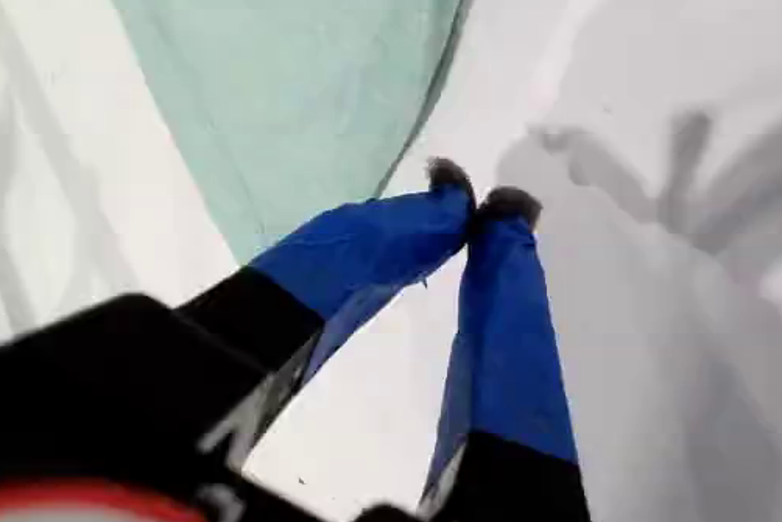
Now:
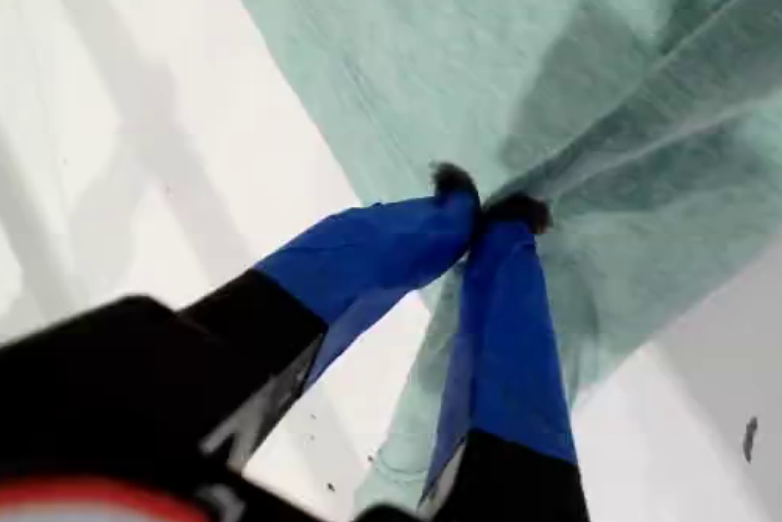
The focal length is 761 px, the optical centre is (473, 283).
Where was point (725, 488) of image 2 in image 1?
[420, 337]
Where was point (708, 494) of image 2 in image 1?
[411, 350]
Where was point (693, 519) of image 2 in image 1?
[407, 382]
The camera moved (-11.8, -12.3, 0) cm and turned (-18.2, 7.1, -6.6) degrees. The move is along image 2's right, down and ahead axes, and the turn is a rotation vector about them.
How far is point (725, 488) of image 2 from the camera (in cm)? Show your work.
In image 1: (420, 337)
Lens distortion: small
With the camera's turn undone = (420, 337) rotated by (18.2, -7.1, 6.6) degrees = (329, 78)
Shift in y = 78 − 488 = -410 px
Pixels from centre = 78 − 283 = -205 px
Depth = (focal length × move down − pixels from centre × move ahead) ÷ shift = (761 × (-12.3) − (-205) × 0) ÷ (-410) = (-9360.3 − 0) ÷ (-410) = -9360.3 ÷ (-410) = 22.8 cm
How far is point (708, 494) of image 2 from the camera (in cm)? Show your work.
In image 1: (411, 350)
Lens distortion: small
With the camera's turn undone = (411, 350) rotated by (18.2, -7.1, 6.6) degrees = (318, 90)
Shift in y = 90 − 494 = -404 px
Pixels from centre = 90 − 283 = -193 px
Depth = (focal length × move down − pixels from centre × move ahead) ÷ shift = (761 × (-12.3) − (-193) × 0) ÷ (-404) = (-9360.3 − 0) ÷ (-404) = -9360.3 ÷ (-404) = 23.2 cm
